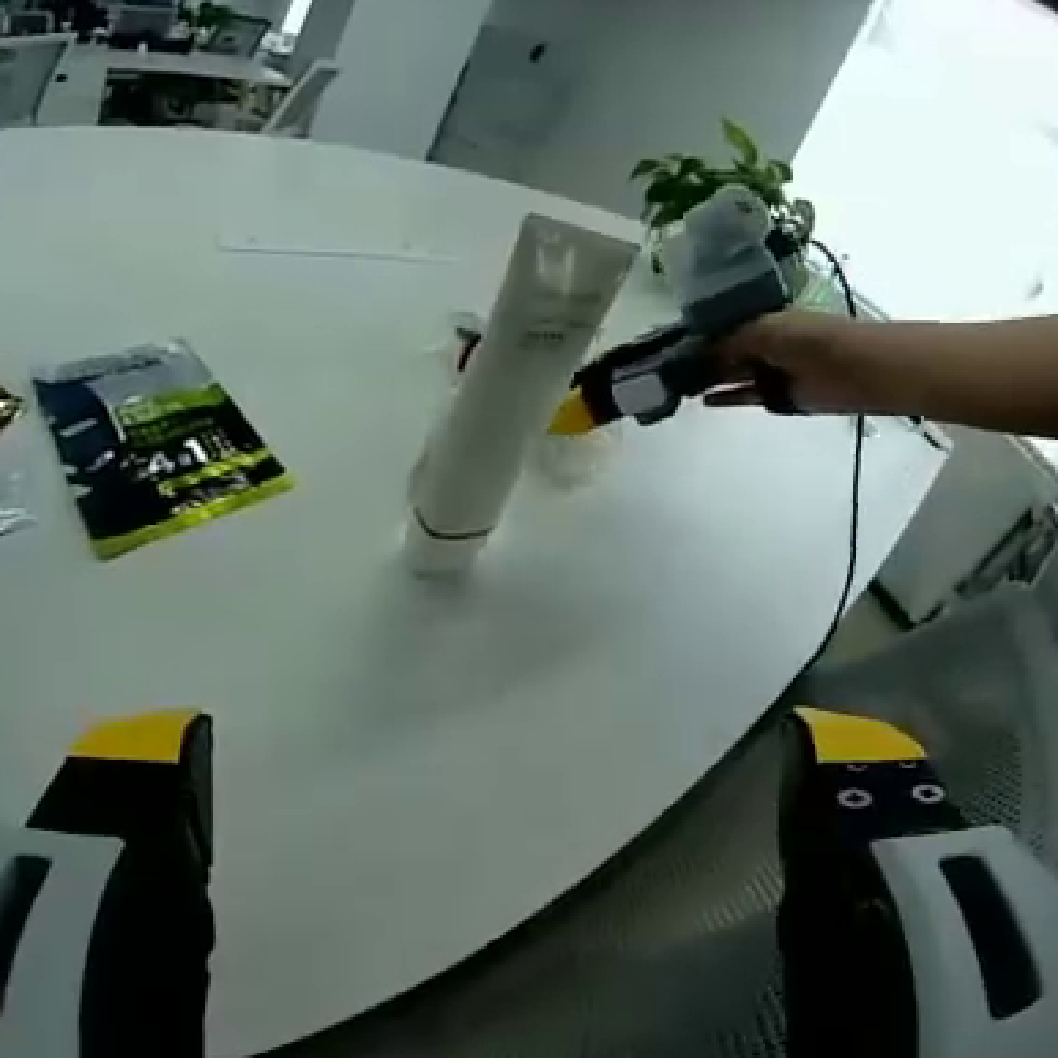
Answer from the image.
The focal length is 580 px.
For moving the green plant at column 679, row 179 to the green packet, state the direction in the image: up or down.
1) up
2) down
2
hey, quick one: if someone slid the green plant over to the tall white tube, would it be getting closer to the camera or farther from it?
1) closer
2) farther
1
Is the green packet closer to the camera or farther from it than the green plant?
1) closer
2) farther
1
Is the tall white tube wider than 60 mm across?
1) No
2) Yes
1
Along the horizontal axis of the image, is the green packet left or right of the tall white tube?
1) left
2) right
1
